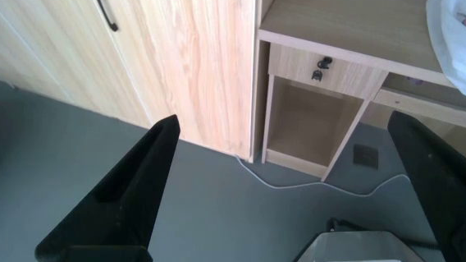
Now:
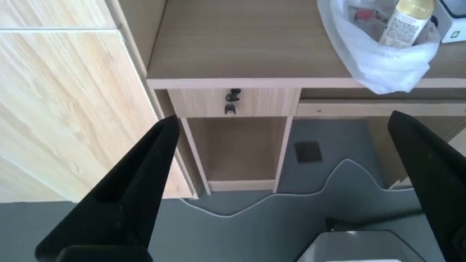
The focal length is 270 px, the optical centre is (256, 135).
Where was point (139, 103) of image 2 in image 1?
[244, 49]
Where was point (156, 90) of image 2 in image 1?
[261, 41]
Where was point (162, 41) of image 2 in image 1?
[277, 4]
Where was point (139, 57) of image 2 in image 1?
[259, 9]
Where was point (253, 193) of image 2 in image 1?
[302, 175]
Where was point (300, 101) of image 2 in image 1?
[382, 87]
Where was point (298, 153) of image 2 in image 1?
[355, 155]
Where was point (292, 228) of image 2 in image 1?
[330, 218]
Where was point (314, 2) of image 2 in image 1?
[423, 3]
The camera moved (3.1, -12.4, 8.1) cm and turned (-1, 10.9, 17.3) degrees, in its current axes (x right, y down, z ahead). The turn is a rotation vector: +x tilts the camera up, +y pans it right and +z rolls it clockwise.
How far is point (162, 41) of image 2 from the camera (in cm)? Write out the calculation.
Match in image 1: (277, 4)
Lens distortion: small
Corrected for the turn = (277, 4) rotated by (1, -10.9, -17.3) degrees = (184, 3)
Parallax in y = 3 − 41 = -38 px
Pixels from centre = 3 − 135 = -132 px
Depth = (focal length × move down − pixels from centre × move ahead) ÷ parallax = (270 × (-12.4) − (-132) × 8.1) ÷ (-38) = (-3348 − (-1069.2)) ÷ (-38) = -2278.8 ÷ (-38) = 60.0 cm
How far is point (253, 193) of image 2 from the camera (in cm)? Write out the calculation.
Match in image 1: (302, 175)
Lens distortion: small
Corrected for the turn = (302, 175) rotated by (1, -10.9, -17.3) degrees = (260, 162)
Parallax in y = 162 − 193 = -31 px
Pixels from centre = 162 − 135 = 27 px
Depth = (focal length × move down − pixels from centre × move ahead) ÷ parallax = (270 × (-12.4) − 27 × 8.1) ÷ (-31) = (-3348 − 218.7) ÷ (-31) = -3566.7 ÷ (-31) = 115.1 cm
